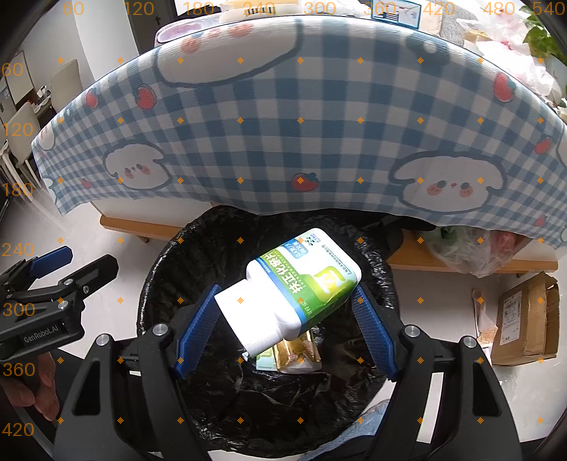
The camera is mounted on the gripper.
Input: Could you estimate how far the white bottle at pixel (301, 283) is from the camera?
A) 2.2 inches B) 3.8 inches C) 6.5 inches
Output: B)
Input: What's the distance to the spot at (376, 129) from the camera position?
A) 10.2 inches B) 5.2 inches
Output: B)
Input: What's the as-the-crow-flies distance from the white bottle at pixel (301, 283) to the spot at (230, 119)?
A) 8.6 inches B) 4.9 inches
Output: B)
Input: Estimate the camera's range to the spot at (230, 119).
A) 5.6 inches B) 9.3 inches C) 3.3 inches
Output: A)
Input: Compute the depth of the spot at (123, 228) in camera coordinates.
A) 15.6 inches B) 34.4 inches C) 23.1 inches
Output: A)
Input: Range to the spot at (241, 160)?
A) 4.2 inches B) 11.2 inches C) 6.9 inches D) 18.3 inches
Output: C)
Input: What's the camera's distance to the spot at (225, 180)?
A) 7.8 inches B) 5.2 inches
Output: A)
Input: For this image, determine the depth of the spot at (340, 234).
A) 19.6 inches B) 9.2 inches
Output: B)
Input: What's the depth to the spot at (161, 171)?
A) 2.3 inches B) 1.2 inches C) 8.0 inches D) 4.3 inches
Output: C)
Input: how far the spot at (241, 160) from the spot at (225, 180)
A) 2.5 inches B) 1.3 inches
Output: B)
